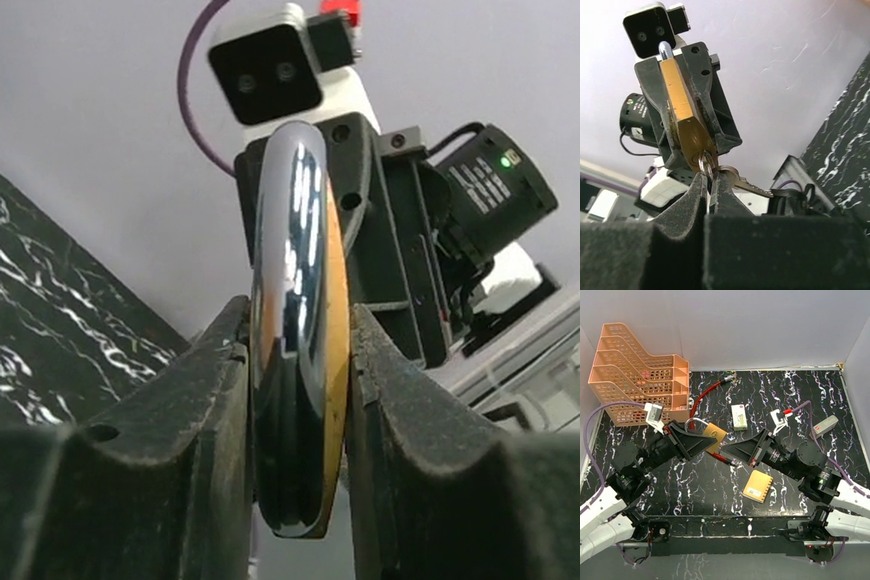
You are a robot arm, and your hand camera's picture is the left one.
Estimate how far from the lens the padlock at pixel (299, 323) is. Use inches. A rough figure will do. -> 4 inches
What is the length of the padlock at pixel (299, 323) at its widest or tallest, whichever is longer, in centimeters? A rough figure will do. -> 7 centimeters
